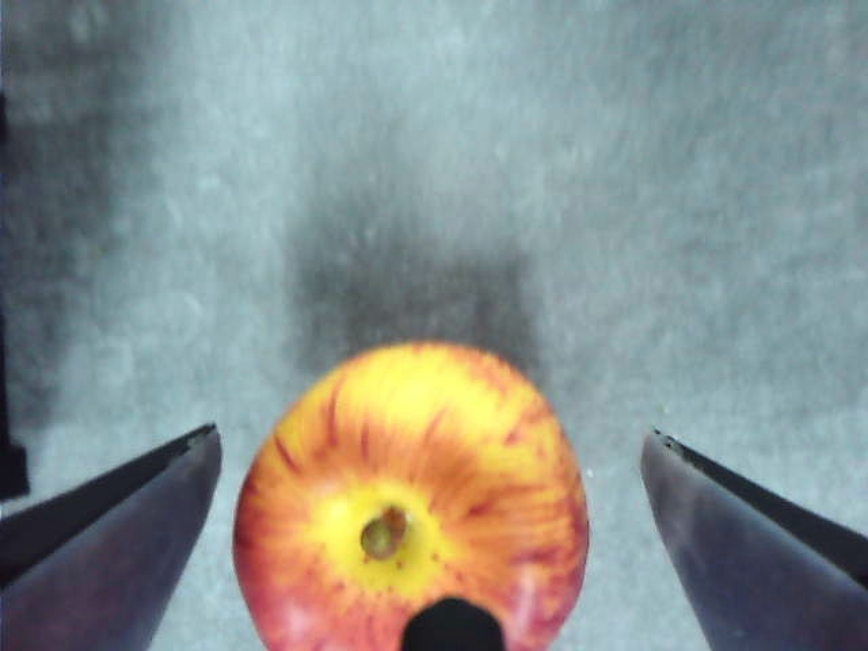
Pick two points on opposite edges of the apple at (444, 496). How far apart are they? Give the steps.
Physical size: about 6.6 cm
Edge pixels: (239, 496), (583, 496)
Apparent size = 583 - 239 = 344 px
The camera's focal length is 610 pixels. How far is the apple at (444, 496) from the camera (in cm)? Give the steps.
Depth = focal length * physical size / apparent size = 610 * 6.6 / 344 = 11.7 cm
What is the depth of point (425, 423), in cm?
10.9
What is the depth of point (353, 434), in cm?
11.0
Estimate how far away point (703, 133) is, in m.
0.173
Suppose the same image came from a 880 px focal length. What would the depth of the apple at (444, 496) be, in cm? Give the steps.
Depth = focal length * physical size / apparent size = 880 * 6.6 / 344 = 16.9 cm
